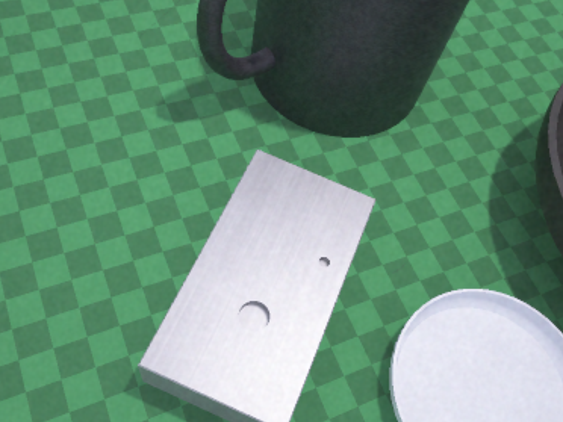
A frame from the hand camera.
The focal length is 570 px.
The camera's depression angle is 60°.
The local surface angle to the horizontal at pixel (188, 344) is 0°.
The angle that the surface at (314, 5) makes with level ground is 90°.
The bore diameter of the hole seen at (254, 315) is 0.5 in.
